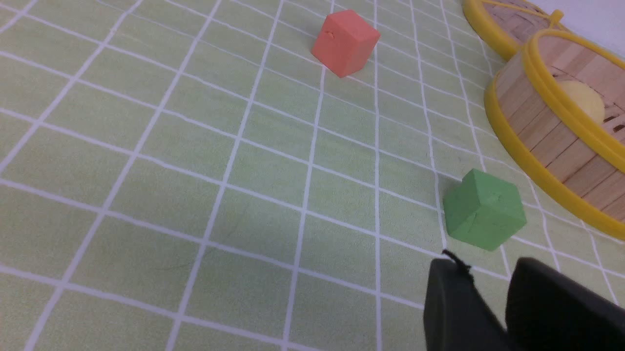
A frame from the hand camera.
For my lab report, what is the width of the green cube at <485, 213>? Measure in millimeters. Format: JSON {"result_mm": 54}
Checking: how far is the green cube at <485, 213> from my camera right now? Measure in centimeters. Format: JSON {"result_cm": 28}
